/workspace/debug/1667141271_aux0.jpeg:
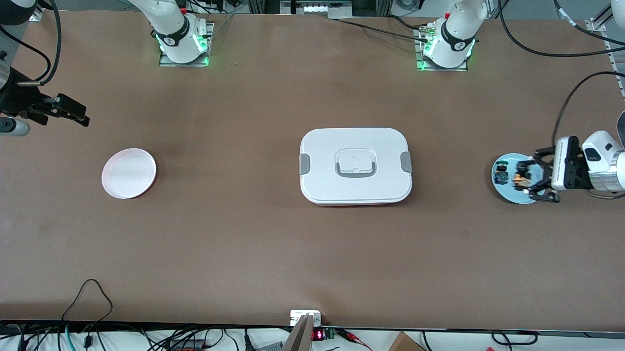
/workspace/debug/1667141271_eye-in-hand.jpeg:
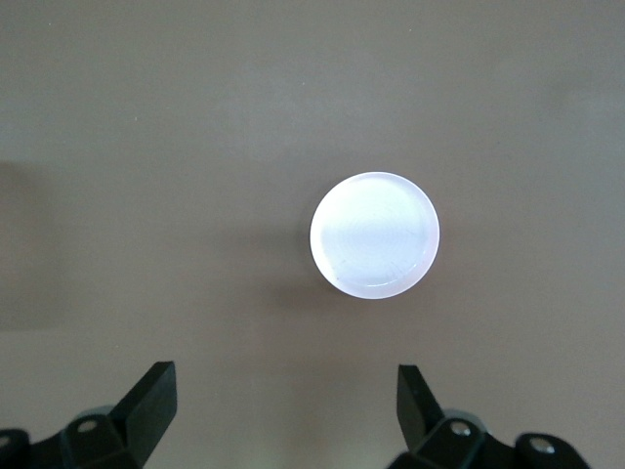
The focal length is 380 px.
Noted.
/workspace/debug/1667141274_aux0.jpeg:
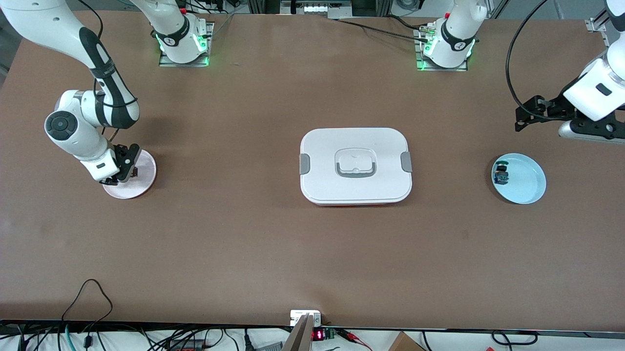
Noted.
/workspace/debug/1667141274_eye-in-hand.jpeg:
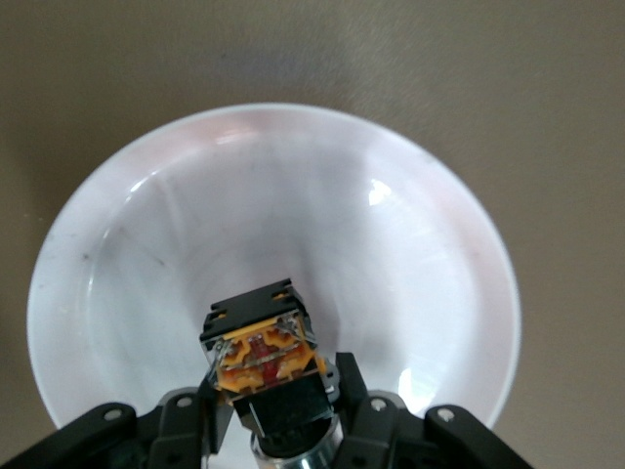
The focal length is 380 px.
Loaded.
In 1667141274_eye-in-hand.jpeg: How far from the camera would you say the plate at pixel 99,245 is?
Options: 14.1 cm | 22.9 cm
14.1 cm
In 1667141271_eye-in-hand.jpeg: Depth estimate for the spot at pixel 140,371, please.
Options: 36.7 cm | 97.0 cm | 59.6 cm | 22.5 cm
59.6 cm
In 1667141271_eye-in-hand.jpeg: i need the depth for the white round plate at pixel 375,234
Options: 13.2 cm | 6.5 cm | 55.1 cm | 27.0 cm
55.1 cm
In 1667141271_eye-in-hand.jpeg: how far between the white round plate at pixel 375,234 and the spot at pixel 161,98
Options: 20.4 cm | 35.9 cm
35.9 cm
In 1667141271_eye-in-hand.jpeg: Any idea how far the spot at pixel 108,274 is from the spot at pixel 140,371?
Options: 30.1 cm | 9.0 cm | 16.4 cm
16.4 cm
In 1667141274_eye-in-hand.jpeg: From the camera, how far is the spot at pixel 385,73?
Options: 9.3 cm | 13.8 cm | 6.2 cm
13.8 cm
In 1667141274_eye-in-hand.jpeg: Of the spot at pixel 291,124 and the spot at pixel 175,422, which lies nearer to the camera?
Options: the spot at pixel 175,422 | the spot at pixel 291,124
the spot at pixel 175,422
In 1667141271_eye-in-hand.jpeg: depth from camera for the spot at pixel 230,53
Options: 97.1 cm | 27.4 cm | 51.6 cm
51.6 cm
